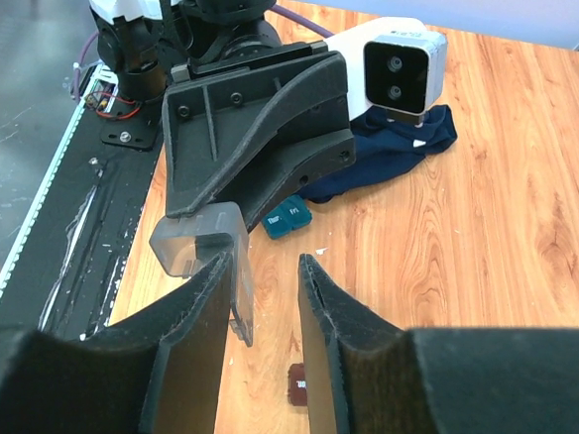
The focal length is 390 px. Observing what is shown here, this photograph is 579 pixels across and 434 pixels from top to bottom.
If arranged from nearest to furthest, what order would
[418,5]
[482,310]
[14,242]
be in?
1. [14,242]
2. [482,310]
3. [418,5]

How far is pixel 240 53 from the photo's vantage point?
0.254 m

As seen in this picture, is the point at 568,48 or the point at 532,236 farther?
the point at 568,48

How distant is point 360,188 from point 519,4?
495 millimetres

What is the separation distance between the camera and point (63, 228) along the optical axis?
448 millimetres

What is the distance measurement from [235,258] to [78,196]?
1.277 feet

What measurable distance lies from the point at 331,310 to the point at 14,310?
0.441 metres

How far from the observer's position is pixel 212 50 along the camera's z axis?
0.274 metres

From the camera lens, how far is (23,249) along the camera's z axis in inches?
16.95

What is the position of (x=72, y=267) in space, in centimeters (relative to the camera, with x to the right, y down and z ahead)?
(-24.6, 5.7, 43.1)

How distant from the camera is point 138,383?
0.051m

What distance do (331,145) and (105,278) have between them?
1.072 ft

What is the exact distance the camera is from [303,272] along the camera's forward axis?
12.2 cm

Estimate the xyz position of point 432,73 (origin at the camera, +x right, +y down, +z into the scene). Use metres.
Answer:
(0.080, -0.081, 0.217)

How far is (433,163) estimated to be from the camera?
1.866ft

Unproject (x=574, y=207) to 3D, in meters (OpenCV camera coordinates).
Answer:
(0.417, -0.014, 0.567)

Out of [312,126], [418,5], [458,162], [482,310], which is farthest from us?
[418,5]

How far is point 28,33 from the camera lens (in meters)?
0.575

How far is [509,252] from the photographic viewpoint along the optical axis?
519 millimetres

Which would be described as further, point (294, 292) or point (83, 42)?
point (83, 42)

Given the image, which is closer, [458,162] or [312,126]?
[312,126]

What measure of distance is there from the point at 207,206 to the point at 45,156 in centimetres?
42.7

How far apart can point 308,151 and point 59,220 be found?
0.363 metres
